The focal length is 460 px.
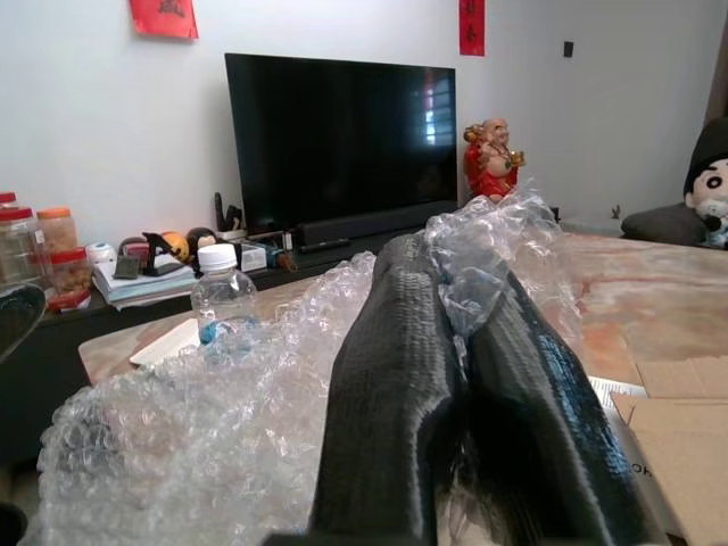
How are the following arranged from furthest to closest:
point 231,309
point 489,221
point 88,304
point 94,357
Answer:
point 88,304, point 94,357, point 231,309, point 489,221

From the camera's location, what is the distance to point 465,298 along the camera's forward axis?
69 mm

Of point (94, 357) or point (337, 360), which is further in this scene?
point (94, 357)

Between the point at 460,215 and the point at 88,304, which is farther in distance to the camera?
the point at 88,304

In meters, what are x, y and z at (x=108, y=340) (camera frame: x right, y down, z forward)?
(-0.311, 0.091, 0.560)

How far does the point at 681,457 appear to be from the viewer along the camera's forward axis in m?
0.237

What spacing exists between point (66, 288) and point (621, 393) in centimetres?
127.4

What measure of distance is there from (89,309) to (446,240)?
1217mm

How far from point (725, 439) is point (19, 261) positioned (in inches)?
50.60

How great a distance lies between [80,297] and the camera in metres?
1.138

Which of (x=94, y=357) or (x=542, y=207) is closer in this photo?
(x=542, y=207)

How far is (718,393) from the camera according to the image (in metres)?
0.285

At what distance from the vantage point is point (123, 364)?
49.1 cm

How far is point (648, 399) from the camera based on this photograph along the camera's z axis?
0.281 m

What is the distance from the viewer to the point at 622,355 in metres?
0.414

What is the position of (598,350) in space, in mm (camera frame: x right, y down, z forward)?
(218, 78, 425)

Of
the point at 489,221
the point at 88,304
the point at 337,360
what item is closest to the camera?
the point at 337,360

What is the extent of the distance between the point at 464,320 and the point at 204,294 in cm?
32.4

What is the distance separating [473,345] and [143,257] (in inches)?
50.35

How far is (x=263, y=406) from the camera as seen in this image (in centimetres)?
12.0

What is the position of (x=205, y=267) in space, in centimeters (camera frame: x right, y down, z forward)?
(-12.2, 0.1, 35.6)

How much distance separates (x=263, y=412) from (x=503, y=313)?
77mm

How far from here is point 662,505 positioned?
0.754ft
